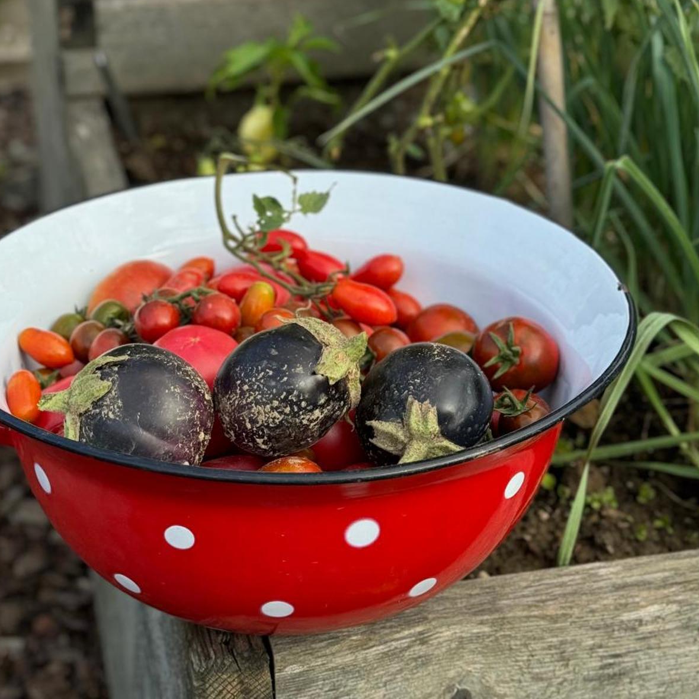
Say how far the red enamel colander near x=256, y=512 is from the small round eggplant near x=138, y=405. roughly 7.2 centimeters
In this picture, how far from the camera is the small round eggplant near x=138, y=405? roughly 84.0 centimeters
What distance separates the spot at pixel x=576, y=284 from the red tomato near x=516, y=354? roughly 5.6 centimeters
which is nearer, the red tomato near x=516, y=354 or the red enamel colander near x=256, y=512 the red enamel colander
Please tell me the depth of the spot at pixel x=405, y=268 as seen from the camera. roughly 105.6 centimeters
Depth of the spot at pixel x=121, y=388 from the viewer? roughly 84.5 centimeters
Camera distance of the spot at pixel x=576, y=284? roughly 96.3 centimeters
